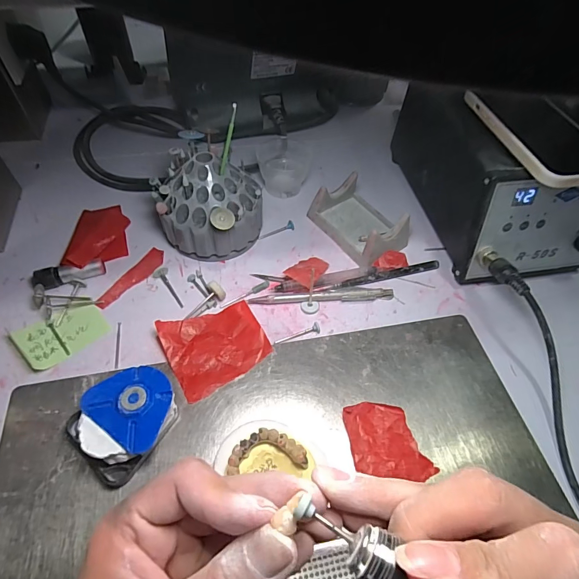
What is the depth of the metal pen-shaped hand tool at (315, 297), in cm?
35.7
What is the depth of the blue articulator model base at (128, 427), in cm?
27.3
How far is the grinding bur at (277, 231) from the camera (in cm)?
41.0
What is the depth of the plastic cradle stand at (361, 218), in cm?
40.0
